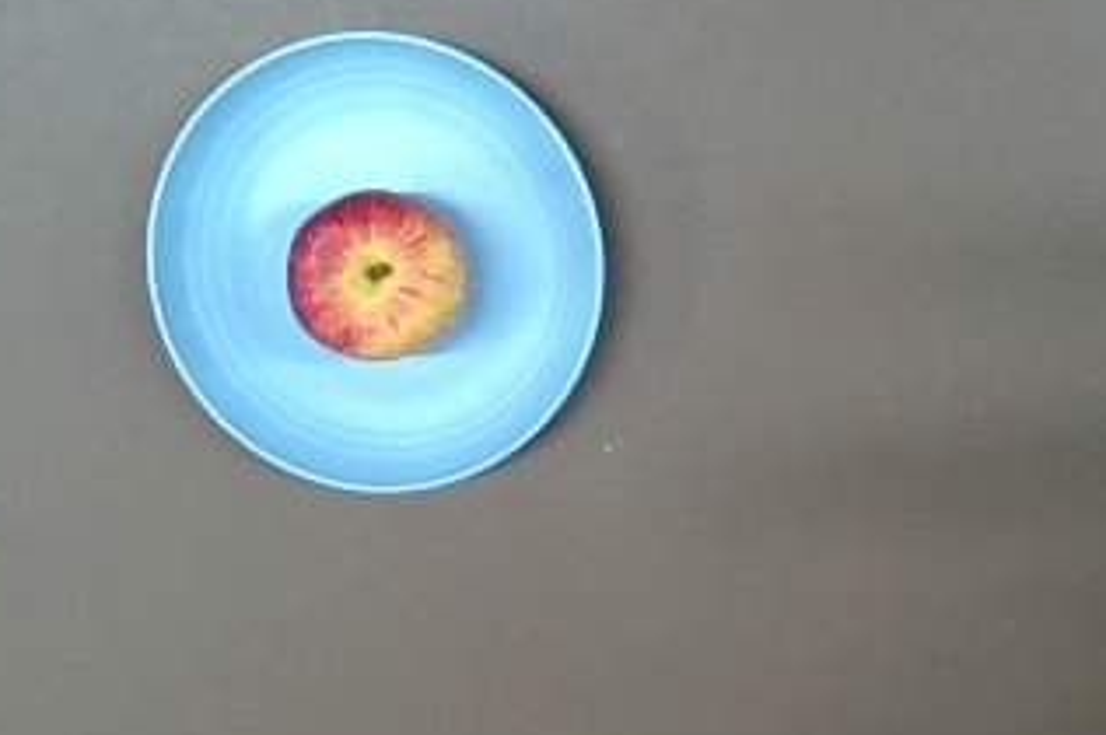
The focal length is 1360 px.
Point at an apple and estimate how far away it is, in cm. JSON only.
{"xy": [379, 264], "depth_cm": 54.1}
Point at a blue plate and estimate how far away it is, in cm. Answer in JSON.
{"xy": [348, 113], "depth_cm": 58.8}
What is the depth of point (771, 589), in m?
0.633
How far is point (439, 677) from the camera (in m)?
0.651
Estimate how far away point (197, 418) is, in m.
0.628
